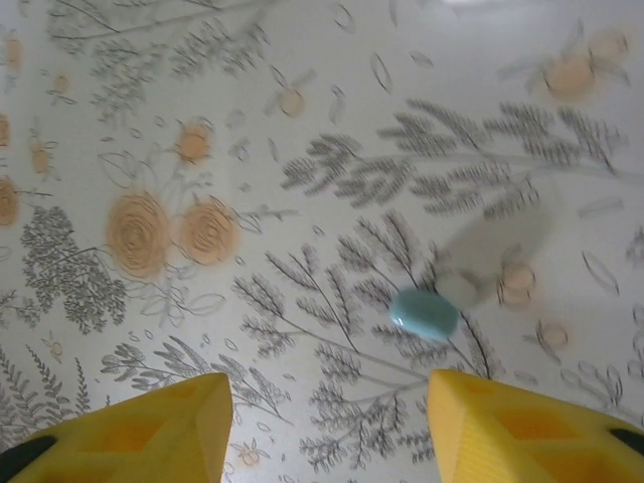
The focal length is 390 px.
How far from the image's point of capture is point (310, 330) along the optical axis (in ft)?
0.499

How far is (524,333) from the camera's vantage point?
122mm

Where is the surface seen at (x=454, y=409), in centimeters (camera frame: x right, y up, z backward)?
(2.6, -3.3, -7.7)

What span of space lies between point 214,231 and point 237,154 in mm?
34

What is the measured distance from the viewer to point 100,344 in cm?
20.2

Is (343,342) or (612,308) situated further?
(343,342)

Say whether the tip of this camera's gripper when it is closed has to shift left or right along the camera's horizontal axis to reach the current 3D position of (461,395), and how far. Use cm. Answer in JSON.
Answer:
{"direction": "right", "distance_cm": 2.5}

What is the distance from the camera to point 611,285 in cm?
11.2

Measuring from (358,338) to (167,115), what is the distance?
0.124m

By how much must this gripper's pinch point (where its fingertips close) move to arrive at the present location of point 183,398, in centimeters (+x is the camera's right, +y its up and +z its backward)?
(-2.9, 0.5, 1.7)

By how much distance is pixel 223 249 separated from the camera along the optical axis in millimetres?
165

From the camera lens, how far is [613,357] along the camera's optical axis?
11.3 centimetres

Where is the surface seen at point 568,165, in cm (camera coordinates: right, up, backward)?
(7.1, 2.2, -11.3)

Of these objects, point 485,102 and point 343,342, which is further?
point 343,342

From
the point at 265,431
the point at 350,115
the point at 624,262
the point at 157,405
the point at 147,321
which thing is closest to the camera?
the point at 157,405

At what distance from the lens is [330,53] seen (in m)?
0.139

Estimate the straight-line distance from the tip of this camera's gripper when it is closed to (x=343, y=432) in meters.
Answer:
0.068

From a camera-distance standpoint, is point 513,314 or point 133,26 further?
point 133,26

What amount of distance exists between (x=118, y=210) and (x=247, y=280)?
78mm

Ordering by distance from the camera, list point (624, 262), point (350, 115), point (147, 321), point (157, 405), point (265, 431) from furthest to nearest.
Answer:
point (147, 321) > point (265, 431) > point (350, 115) > point (624, 262) > point (157, 405)

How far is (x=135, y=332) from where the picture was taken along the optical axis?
19.0cm

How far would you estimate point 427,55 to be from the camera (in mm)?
126

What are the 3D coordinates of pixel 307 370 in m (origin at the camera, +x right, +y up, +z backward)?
(-0.007, -0.051, -0.154)

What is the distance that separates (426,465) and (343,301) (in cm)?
6.5

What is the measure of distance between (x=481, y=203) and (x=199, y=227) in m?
0.113

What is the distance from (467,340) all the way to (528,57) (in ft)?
0.293

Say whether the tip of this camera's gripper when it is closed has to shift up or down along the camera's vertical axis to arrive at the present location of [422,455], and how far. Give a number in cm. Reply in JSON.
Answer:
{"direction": "down", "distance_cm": 4.1}
